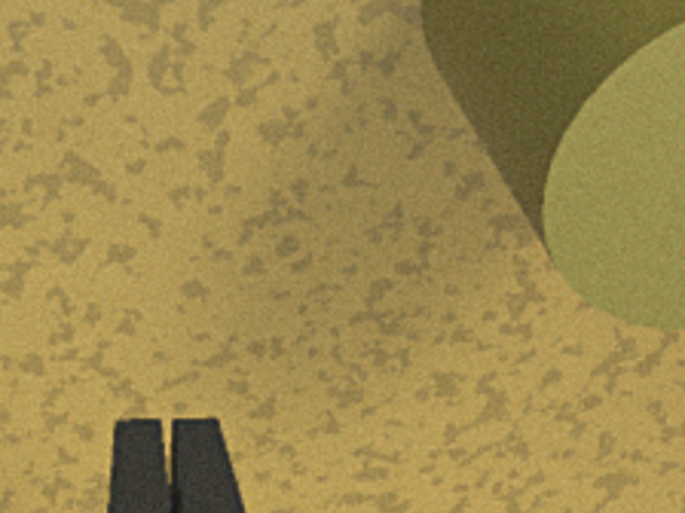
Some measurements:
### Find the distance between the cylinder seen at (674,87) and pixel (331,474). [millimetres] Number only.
102

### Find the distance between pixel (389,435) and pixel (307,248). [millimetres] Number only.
39

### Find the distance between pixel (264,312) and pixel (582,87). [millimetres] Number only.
73

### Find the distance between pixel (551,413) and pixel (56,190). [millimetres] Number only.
86

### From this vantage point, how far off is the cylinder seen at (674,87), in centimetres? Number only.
12.0

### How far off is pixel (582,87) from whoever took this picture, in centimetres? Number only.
12.0

